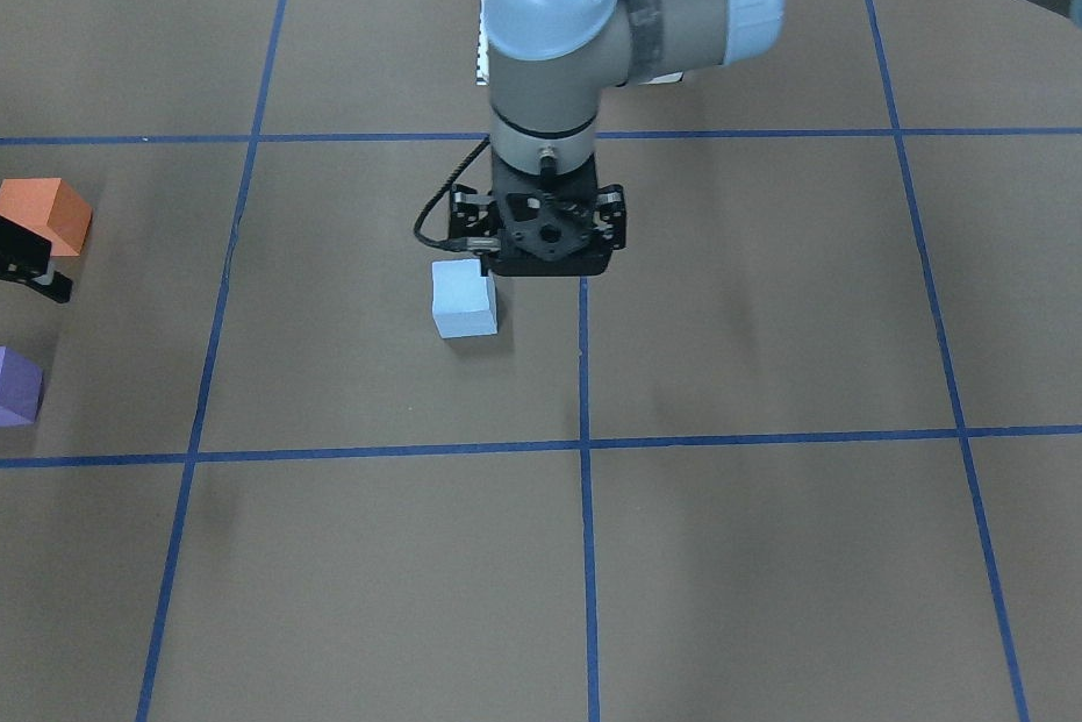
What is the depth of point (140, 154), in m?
0.960
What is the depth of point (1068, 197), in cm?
100.2
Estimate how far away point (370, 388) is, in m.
0.849
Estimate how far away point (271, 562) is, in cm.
77.4
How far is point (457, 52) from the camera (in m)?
1.041
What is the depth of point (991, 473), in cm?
84.5
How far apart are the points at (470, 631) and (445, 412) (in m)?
0.222
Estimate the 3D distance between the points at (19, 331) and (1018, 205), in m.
1.144
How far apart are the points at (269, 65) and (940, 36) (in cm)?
88.6
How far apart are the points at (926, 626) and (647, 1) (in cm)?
62.3
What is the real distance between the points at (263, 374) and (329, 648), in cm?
29.2
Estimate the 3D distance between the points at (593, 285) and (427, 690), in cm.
44.6
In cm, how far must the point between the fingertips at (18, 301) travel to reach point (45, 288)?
5.4
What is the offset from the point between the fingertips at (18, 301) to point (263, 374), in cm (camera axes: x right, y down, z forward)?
11.5, 6.7, 18.6
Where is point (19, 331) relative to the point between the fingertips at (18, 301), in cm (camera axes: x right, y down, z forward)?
-14.6, 2.2, 19.0
